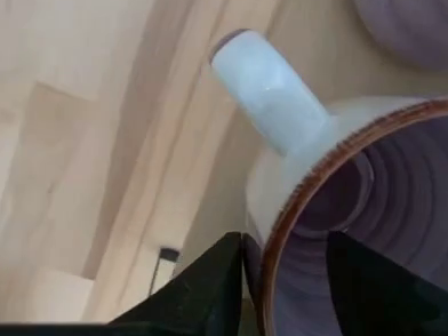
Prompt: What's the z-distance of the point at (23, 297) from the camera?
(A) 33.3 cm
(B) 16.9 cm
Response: A

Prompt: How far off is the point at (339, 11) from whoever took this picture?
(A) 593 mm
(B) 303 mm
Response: B

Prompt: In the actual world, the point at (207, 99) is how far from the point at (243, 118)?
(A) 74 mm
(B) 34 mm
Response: B

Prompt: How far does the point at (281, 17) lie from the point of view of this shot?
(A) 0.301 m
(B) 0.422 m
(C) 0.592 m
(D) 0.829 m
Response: A

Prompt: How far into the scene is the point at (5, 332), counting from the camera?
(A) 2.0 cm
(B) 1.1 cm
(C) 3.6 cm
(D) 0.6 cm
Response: C

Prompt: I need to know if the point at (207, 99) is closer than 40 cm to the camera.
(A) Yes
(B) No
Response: A

